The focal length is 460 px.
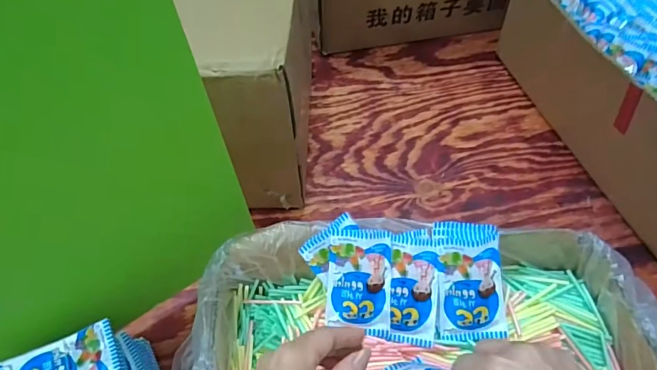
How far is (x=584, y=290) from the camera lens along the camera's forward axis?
48.6cm

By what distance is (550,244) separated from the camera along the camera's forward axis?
47.5 centimetres

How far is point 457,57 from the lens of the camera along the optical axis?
0.958 metres

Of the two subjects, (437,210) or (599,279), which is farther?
(437,210)

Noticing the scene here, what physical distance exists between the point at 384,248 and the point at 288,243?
0.321 ft

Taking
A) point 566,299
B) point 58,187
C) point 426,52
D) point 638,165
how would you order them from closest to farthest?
point 566,299 < point 638,165 < point 58,187 < point 426,52

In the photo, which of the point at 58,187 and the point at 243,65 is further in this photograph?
the point at 58,187

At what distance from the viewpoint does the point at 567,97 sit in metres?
0.743

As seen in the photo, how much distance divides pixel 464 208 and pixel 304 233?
1.054 feet

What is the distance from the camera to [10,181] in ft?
2.226

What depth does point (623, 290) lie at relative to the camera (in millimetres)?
439

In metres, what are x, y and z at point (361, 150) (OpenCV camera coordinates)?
(0.056, -0.060, 0.788)

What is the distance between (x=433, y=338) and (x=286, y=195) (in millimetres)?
296

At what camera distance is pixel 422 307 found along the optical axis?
458 millimetres

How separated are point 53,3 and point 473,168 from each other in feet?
2.057

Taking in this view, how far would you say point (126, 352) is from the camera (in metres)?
0.499

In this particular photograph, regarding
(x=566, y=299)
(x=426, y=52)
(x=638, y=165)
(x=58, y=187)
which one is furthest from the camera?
(x=426, y=52)

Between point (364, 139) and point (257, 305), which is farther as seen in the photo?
point (364, 139)

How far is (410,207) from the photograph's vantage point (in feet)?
2.295

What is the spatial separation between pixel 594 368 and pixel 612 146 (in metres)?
0.337

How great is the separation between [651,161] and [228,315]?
0.537m

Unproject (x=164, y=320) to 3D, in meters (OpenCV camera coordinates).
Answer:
(-0.214, 0.177, 0.601)

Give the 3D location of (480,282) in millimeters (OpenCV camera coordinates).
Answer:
(147, 94, 444)
